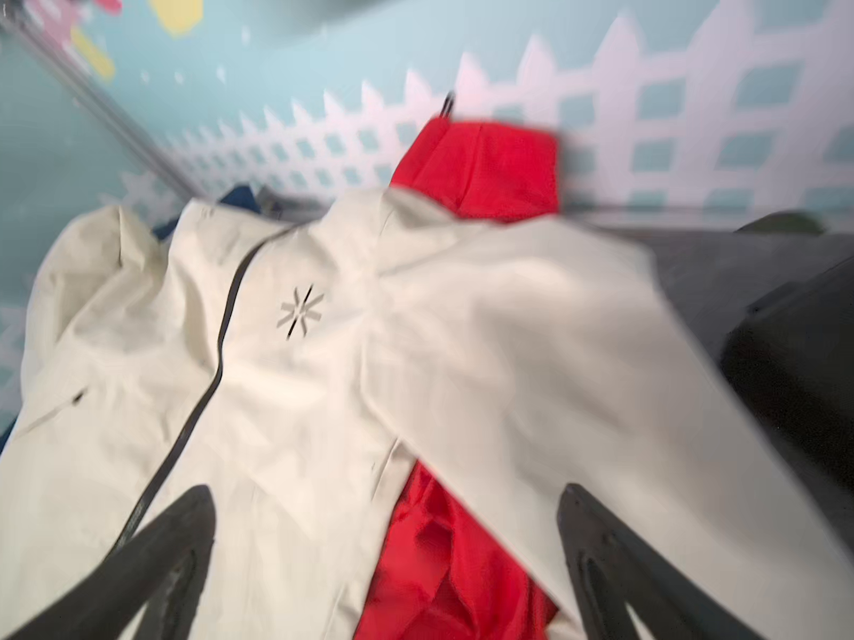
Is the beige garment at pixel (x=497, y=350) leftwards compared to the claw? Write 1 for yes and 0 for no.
0
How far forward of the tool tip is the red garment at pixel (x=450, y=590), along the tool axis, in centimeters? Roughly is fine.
6 centimeters
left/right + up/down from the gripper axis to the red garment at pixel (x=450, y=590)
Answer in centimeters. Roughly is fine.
right by 4 centimeters and down by 14 centimeters
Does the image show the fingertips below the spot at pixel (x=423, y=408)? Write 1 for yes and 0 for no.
1
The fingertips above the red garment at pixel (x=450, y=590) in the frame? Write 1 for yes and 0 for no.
1
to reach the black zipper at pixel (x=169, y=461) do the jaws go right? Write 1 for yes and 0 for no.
0
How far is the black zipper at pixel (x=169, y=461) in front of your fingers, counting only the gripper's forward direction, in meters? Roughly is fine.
0.19 meters
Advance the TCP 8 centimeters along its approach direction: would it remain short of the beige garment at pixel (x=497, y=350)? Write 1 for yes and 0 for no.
1
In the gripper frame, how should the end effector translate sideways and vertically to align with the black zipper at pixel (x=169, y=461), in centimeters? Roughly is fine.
left by 22 centimeters and down by 20 centimeters
